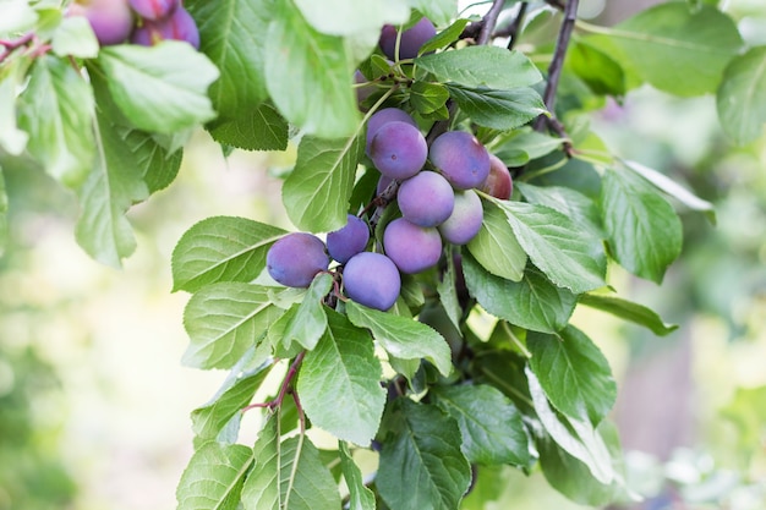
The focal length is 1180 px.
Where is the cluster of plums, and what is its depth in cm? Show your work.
Pixel: (417, 201)
Edge pixels: (344, 289), (435, 29)
Apparent size = √((435 − 344)² + (289 − 29)²) = 275 px
True size ≈ 18.5 cm
Distance = focal length × true size / apparent size = 1180 × 18.5 / 275 = 79.4 cm
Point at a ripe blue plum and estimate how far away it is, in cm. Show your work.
Pixel: (168, 29)
Edge pixels: (131, 37), (196, 26)
Apparent size = √((196 − 131)² + (37 − 26)²) = 66 px
True size ≈ 3.8 cm
Distance = focal length × true size / apparent size = 1180 × 3.8 / 66 = 67.9 cm
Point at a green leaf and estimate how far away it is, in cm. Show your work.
Pixel: (111, 193)
Edge pixels: (102, 262), (121, 127)
Apparent size = √((121 − 102)² + (262 − 127)²) = 136 px
True size ≈ 8.1 cm
Distance = focal length × true size / apparent size = 1180 × 8.1 / 136 = 70.3 cm
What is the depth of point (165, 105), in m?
0.653
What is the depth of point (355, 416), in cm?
72.1
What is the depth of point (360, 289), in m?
0.767
